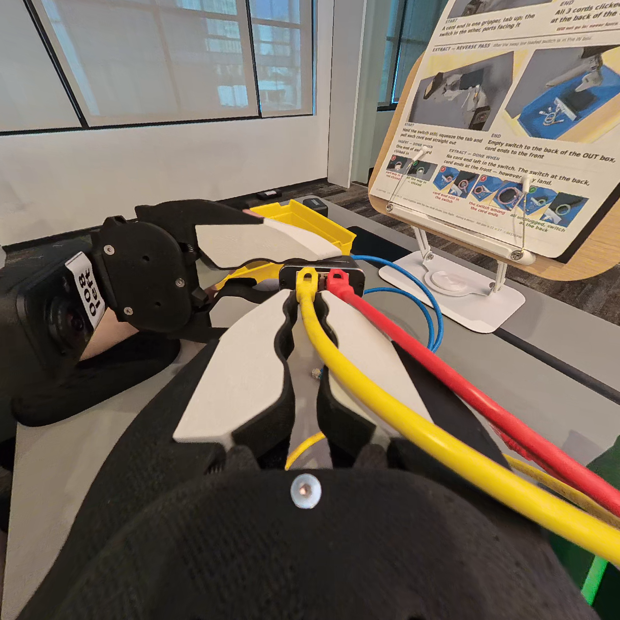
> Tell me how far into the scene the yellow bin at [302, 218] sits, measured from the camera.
about 544 millimetres
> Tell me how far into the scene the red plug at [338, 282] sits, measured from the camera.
about 143 millimetres
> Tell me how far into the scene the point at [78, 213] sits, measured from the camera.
about 2200 millimetres
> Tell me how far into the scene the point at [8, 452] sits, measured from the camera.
about 419 millimetres
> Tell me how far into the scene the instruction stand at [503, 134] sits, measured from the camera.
about 318 millimetres
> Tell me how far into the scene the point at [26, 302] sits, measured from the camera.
about 91 millimetres
